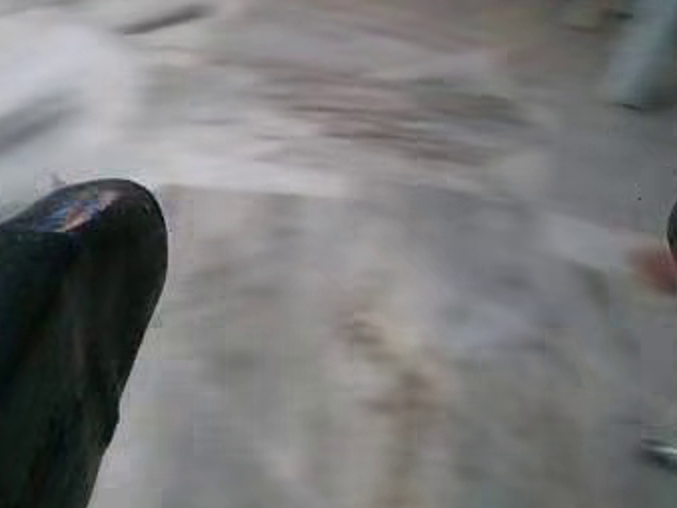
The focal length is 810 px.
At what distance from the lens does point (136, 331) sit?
0.323ft

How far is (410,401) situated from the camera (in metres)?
1.03

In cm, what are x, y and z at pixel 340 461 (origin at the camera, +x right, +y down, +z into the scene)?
(0.2, 23.3, 96.6)

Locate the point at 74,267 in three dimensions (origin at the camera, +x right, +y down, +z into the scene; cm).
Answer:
(-2.4, 0.1, 7.6)

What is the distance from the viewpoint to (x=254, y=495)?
92.9 centimetres

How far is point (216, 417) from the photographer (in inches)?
38.46

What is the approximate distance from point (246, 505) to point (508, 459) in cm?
31.2

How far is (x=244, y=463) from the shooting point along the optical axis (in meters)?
0.95

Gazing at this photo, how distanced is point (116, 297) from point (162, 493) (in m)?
0.88

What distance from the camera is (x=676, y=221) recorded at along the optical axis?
100mm

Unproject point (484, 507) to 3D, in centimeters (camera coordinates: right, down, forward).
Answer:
(16.5, 28.2, 95.7)

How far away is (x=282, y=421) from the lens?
986mm

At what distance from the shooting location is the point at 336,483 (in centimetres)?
94.9

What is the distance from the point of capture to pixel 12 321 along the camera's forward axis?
0.07 m
